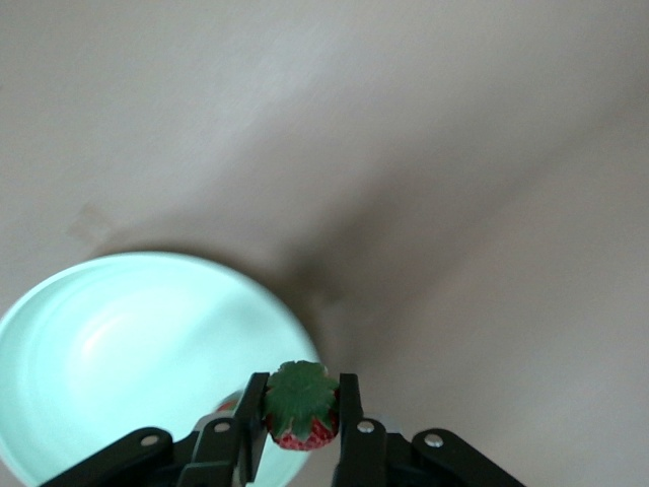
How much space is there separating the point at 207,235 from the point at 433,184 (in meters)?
0.142

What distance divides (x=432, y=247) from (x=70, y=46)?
0.770 feet

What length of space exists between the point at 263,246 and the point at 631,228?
242mm

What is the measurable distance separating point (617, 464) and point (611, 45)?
30.9 centimetres

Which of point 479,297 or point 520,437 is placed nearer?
point 479,297

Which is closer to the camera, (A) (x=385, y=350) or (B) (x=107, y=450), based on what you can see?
(B) (x=107, y=450)

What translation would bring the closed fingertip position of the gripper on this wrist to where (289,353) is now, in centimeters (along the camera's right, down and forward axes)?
(-1.4, 0.4, 8.2)

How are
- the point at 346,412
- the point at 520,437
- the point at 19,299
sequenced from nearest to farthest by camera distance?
1. the point at 346,412
2. the point at 19,299
3. the point at 520,437

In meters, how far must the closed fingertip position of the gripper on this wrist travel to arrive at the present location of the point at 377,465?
0.075

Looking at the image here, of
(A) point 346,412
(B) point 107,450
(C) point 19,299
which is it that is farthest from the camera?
(C) point 19,299

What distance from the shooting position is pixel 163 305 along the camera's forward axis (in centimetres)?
24.3

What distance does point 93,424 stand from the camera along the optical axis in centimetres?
26.0

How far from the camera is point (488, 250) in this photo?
0.255 metres

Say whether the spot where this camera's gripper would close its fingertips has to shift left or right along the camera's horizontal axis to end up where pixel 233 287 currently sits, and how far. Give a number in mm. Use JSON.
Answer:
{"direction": "left", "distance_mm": 45}

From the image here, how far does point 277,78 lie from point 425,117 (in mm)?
88

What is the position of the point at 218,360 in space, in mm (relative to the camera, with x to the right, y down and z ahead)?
(-71, 73, 255)

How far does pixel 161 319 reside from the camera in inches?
9.65

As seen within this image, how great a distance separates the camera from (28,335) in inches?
9.20

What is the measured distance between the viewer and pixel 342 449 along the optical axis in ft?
0.351

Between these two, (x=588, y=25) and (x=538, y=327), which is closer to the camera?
(x=588, y=25)

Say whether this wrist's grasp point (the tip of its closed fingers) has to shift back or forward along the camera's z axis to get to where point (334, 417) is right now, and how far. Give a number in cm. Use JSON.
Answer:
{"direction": "back", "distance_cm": 3.0}

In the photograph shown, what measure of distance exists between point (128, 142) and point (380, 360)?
209mm

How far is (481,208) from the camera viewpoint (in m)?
0.247

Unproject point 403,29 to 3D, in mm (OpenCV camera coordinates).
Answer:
(42, -121, 217)

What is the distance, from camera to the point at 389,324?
0.865 feet

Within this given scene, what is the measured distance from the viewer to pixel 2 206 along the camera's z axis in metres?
0.226

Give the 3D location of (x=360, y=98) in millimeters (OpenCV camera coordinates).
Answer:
(19, -85, 225)
